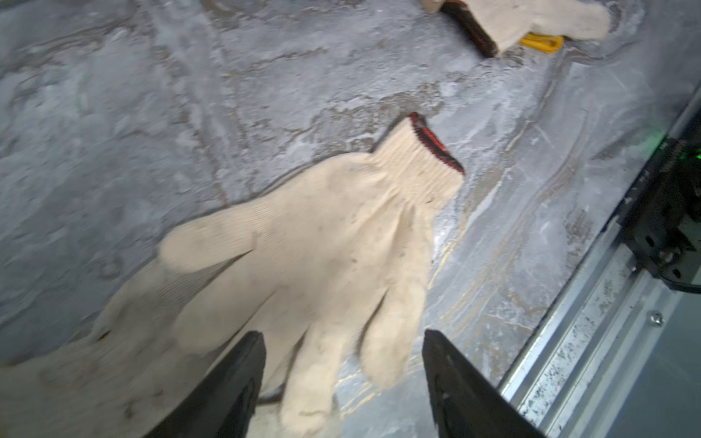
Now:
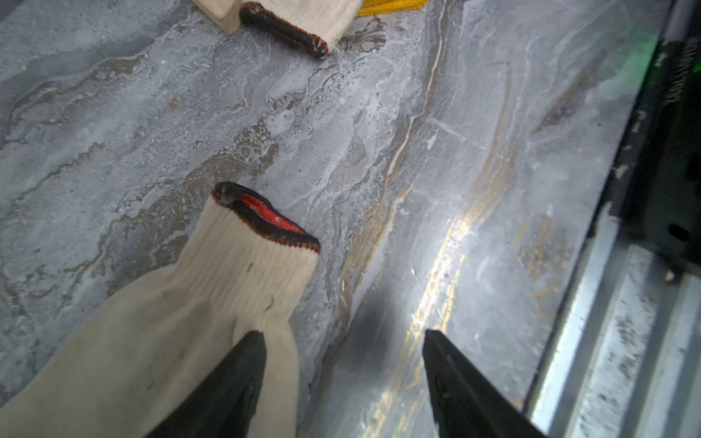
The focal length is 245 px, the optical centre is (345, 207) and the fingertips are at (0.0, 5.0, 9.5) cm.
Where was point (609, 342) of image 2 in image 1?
[598, 291]
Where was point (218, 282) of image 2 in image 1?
[398, 174]
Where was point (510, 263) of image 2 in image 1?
[559, 230]
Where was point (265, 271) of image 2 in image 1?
[431, 179]
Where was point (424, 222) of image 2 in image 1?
[519, 188]
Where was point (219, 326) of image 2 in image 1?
[397, 202]
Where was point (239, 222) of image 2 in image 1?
[419, 142]
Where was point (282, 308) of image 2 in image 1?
[437, 206]
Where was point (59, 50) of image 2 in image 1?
out of view
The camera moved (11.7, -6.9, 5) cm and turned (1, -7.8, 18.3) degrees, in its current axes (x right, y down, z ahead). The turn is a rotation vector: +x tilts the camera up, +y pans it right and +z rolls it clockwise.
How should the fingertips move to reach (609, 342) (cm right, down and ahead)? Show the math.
In image 1: (598, 291)
Lens distortion: small
With the camera's turn undone = (598, 291) rotated by (-1, 7.8, -18.3) degrees = (698, 206)
Shift in y = 206 - 342 = -136 px
Pixels from centre = 206 - 207 = -1 px
Depth = (focal length * move down - pixels from centre * move ahead) / shift = (245 * (-6.9) - (-1) * 5) / (-136) = (-1690.5 - (-5)) / (-136) = -1685.5 / (-136) = 12.4 cm
Right of the camera ~ 13.4 cm
Down from the camera ~ 6.5 cm
From the fingertips = (right, down, depth) - fingertips = (13.4, 6.5, 12.4) - (0.0, 5.0, 9.5) = (13.4, 1.5, 2.9) cm
Between the fingers? no
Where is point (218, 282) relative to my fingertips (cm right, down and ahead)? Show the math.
In image 1: (398, 174)
Lens distortion: small
With the camera's turn undone = (398, 174) rotated by (-1, 7.8, -18.3) degrees = (420, 156)
Shift in x = 420 - 218 = 202 px
Pixels from centre = 420 - 345 = 75 px
Depth = (focal length * move right - pixels from centre * move ahead) / shift = (245 * 11.7 - 75 * 5) / 202 = (2866.5 - 375) / 202 = 2491.5 / 202 = 12.3 cm
Right of the camera ~ -6.3 cm
Down from the camera ~ 3.6 cm
From the fingertips = (right, down, depth) - fingertips = (-6.3, 3.6, 12.3) - (0.0, 5.0, 9.5) = (-6.3, -1.4, 2.8) cm
Between the fingers? no
